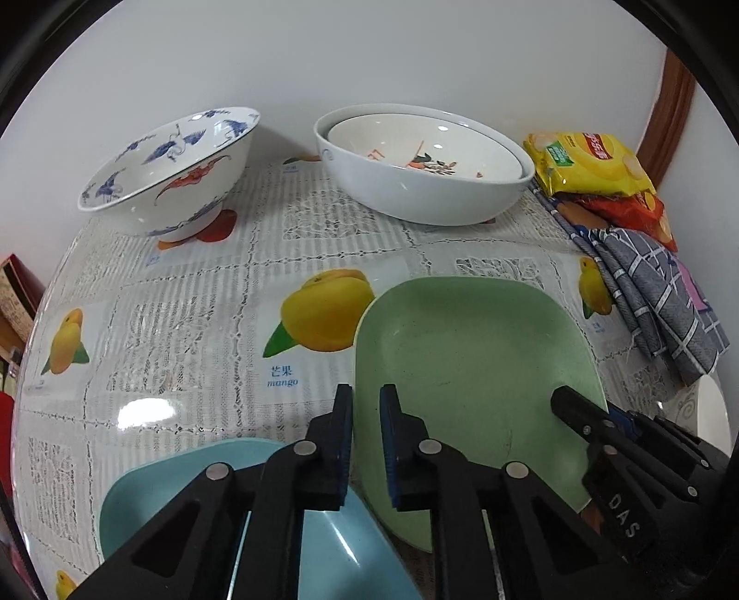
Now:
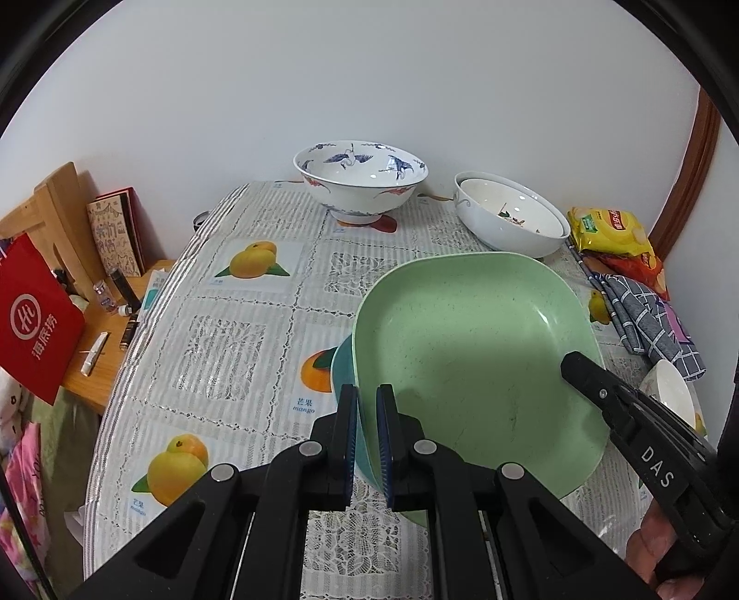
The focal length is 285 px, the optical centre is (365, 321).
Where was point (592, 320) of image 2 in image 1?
[588, 313]
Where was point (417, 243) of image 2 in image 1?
[256, 247]
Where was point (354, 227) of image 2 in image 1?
[174, 247]
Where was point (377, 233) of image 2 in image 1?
[201, 248]
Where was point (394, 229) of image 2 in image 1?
[228, 232]
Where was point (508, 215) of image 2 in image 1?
[429, 158]
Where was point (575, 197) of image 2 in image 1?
[531, 121]
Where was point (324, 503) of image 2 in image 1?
on the gripper
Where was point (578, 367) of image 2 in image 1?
moved
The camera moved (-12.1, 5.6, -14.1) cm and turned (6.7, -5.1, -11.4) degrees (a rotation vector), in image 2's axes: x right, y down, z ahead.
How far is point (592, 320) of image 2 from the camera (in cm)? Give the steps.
Match in image 1: (588, 313)
Lens distortion: too large to triangulate
Depth ≈ 30.9 cm
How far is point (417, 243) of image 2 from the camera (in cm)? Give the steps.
Match in image 1: (256, 247)
Lens distortion: too large to triangulate
Depth ≈ 35.4 cm
